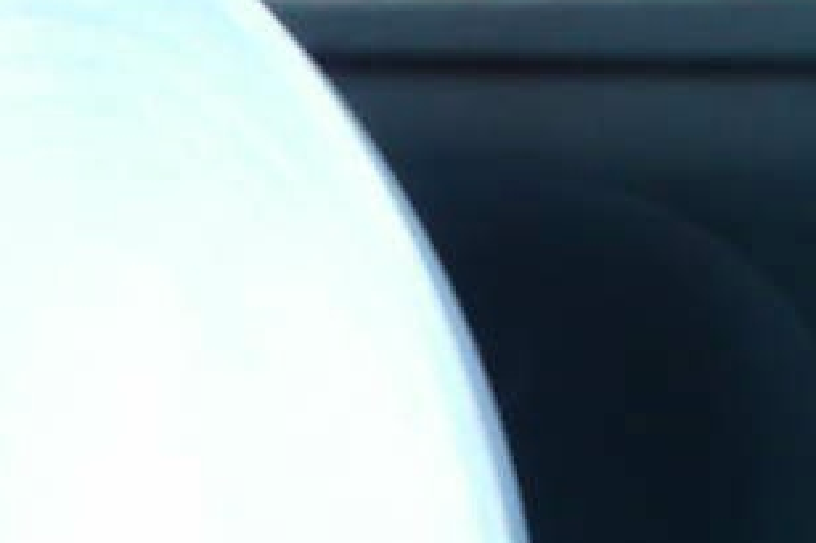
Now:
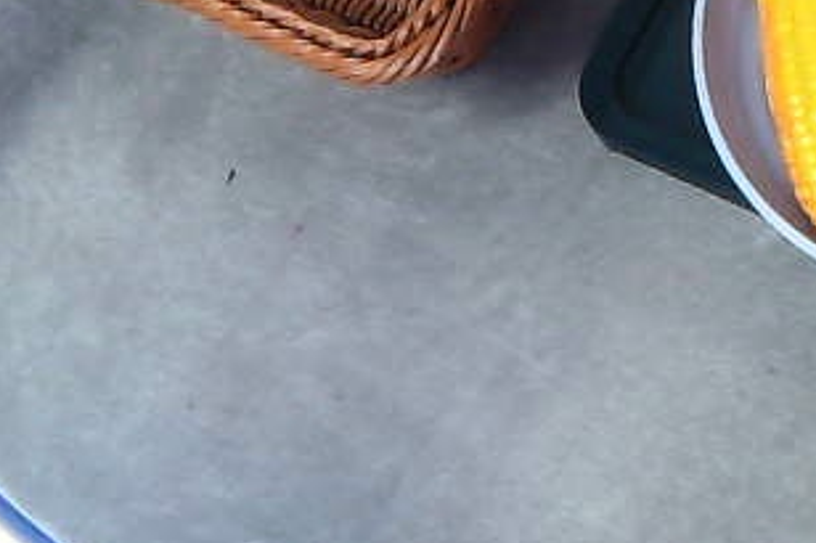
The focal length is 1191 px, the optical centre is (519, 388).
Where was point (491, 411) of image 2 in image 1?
out of view
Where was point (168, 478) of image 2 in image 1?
out of view
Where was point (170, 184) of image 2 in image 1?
out of view
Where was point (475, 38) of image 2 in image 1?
out of view
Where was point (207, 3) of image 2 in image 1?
out of view
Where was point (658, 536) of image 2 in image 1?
out of view
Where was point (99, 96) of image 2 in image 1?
out of view
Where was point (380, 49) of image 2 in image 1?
out of view
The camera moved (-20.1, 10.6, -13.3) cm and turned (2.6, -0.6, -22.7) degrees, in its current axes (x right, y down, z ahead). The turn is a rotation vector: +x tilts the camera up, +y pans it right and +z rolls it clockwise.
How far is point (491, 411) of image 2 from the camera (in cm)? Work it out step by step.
In image 1: out of view, so can't triangulate
Estimated depth ≈ 38.7 cm
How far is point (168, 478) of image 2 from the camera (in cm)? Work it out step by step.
In image 1: out of view, so can't triangulate
Estimated depth ≈ 42.9 cm
